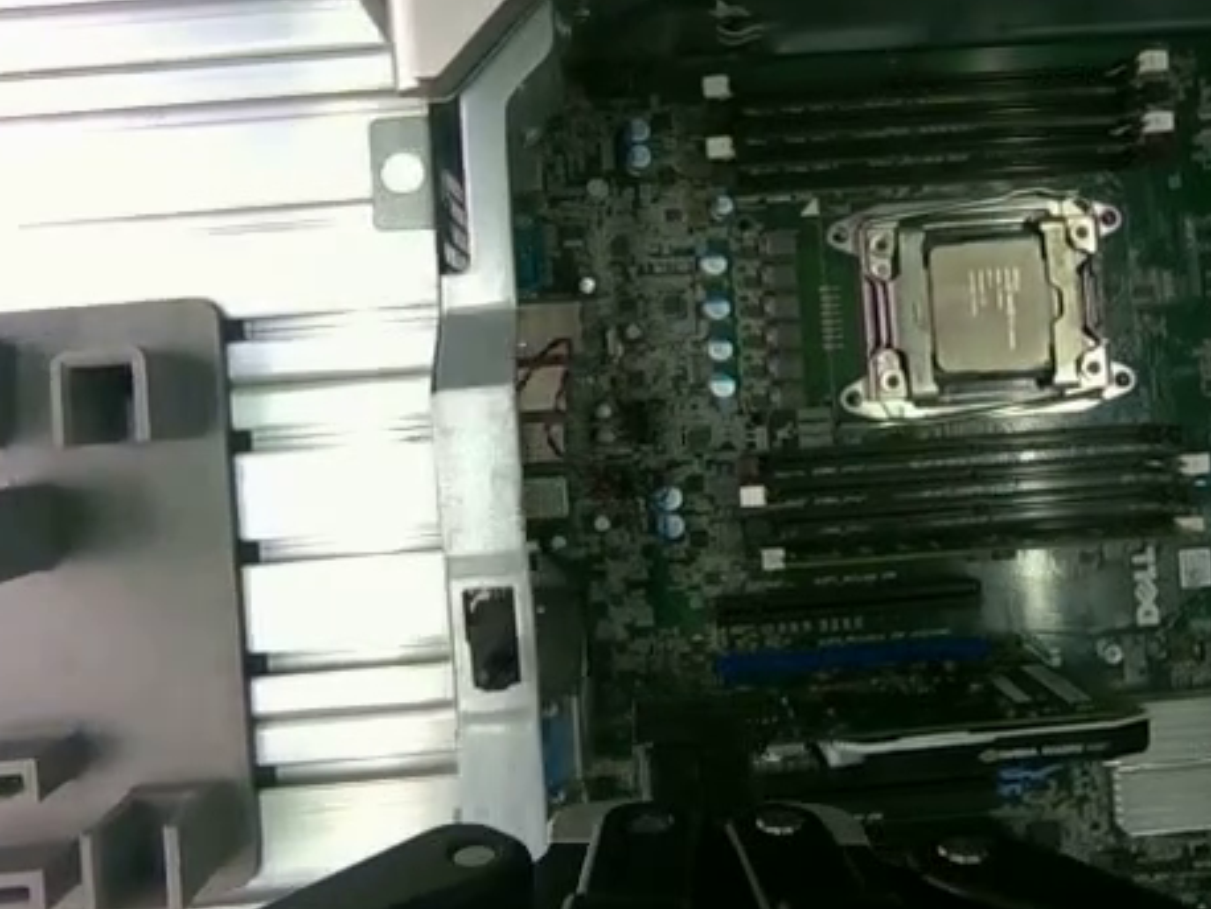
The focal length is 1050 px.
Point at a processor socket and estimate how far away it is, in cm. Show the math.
Pixel: (982, 318)
Endpoints: (864, 316), (1096, 298)
Size in the image = √((1096 − 864)² + (316 − 298)²) = 233 px
True size ≈ 8.0 cm
Distance from the camera = focal length × true size ÷ size in the image = 1050 × 8.0 ÷ 233 = 36.1 cm
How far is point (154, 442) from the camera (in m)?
0.36
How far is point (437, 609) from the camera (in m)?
0.37
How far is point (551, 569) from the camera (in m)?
0.34
